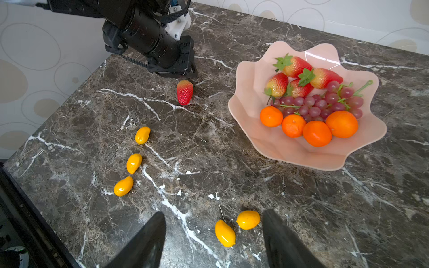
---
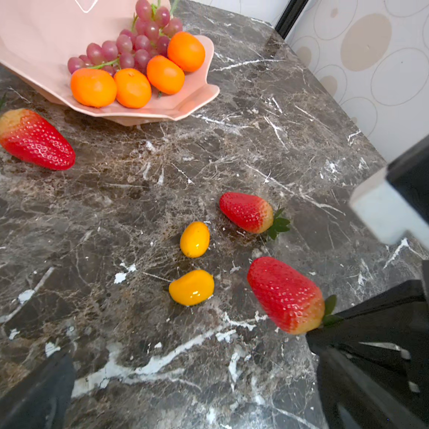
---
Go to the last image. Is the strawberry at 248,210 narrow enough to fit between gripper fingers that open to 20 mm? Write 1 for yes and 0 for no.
0
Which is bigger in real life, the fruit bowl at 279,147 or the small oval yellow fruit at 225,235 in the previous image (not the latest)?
The fruit bowl.
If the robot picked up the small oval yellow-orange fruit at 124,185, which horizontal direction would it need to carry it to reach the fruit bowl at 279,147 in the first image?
Right.
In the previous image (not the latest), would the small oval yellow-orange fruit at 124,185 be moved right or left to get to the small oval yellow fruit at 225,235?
Right.
